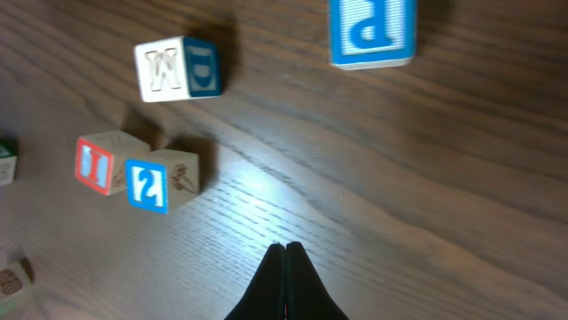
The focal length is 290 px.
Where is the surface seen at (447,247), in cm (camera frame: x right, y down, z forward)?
(8.3, 4.4, 14.3)

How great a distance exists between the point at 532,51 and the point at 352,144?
81 mm

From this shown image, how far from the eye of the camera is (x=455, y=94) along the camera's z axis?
128mm

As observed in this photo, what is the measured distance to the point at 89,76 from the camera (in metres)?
0.203

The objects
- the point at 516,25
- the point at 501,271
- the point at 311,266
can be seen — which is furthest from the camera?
the point at 501,271

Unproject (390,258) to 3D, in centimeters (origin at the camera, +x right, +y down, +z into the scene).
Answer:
(5.9, 5.4, 15.5)

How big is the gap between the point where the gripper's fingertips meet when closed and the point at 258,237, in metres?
0.089

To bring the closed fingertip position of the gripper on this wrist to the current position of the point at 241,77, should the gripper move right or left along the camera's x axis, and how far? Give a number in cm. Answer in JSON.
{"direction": "left", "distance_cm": 2.2}

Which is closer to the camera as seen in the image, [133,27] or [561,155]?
[561,155]

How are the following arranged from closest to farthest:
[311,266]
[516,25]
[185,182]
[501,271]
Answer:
[311,266]
[516,25]
[501,271]
[185,182]

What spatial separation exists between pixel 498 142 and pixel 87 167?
22.4 centimetres

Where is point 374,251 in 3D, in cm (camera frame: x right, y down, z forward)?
(5.1, 5.0, 15.7)

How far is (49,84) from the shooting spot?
0.719 ft

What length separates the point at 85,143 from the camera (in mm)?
176

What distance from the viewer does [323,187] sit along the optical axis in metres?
0.159

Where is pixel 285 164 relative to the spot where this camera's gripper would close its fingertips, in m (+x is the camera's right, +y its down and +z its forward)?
(0.002, -0.031, 0.070)

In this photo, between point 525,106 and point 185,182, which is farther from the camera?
point 185,182

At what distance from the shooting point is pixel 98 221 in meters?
0.235

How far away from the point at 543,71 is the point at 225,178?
0.533 feet

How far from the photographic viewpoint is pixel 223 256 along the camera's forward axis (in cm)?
19.5

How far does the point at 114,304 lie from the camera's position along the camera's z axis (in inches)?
9.90

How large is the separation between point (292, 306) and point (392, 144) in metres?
0.106

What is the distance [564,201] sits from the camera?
0.401 feet

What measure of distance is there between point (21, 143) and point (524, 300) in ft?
1.208

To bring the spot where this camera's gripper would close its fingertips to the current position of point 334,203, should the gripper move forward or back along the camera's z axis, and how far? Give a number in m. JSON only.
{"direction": "forward", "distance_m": 0.064}
